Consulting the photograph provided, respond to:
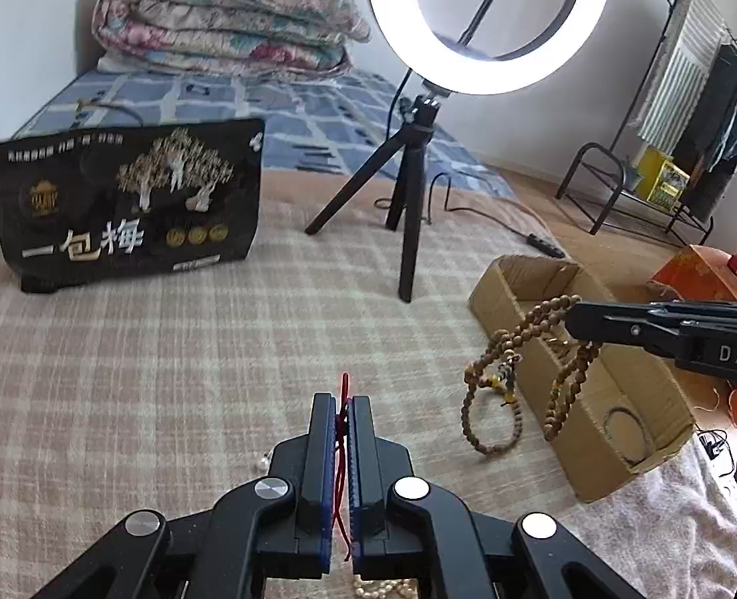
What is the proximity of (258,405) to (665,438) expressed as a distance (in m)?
0.424

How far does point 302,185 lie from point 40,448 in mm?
446

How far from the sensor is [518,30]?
1489 mm

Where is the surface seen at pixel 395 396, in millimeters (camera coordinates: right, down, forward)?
(23, 78, 329)

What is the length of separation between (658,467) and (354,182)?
469 mm

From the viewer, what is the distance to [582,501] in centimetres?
29.5

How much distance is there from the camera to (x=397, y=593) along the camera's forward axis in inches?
8.28

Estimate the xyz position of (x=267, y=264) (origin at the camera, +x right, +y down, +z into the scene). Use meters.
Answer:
(-0.100, -0.035, 0.400)

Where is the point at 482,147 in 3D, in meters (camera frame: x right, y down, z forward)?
(0.581, -0.762, 1.928)

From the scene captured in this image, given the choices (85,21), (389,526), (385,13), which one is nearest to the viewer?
(389,526)

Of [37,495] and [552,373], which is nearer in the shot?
[37,495]

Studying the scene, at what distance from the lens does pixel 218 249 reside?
36.1 centimetres

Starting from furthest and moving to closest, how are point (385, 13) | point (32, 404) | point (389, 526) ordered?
point (385, 13), point (32, 404), point (389, 526)

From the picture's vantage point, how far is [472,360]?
0.386 m

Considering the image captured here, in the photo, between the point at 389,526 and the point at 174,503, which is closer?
the point at 389,526

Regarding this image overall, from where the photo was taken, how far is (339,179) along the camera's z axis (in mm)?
586

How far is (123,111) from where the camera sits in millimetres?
633

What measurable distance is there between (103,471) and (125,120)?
65.0cm

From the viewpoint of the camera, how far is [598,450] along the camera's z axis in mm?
278

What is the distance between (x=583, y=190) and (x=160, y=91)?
2264 mm

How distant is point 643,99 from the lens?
149.0 cm

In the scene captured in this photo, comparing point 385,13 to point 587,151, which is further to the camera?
point 587,151

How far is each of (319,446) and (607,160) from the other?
7.534 feet
